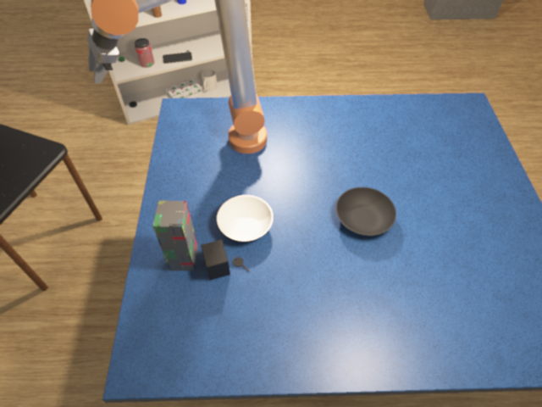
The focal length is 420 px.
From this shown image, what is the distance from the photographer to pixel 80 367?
1575 mm

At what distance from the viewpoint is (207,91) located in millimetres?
2528

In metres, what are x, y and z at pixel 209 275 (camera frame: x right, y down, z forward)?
(-0.155, 0.183, 1.071)

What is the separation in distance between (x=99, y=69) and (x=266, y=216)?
568mm

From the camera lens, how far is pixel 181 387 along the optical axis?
3.065ft

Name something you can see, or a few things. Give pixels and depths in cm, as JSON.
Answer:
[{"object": "bowl", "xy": [366, 211], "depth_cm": 122.0}, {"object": "box", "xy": [176, 235], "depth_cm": 97.3}, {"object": "block", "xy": [215, 259], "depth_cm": 104.8}]

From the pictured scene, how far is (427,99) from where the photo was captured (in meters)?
1.529

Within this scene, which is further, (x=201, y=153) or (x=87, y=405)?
(x=87, y=405)

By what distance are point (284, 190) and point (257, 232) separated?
0.569 feet

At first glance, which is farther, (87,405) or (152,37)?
(152,37)

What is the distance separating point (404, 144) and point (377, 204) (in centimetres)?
28.9

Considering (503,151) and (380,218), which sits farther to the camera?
(503,151)

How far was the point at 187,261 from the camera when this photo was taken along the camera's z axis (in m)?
1.068

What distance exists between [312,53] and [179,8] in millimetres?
1021

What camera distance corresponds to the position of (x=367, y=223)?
119.5cm

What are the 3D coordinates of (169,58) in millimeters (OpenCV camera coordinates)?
(-537, -766, 2255)

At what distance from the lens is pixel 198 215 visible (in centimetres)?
121.6

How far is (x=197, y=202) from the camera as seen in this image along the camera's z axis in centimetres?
124.6
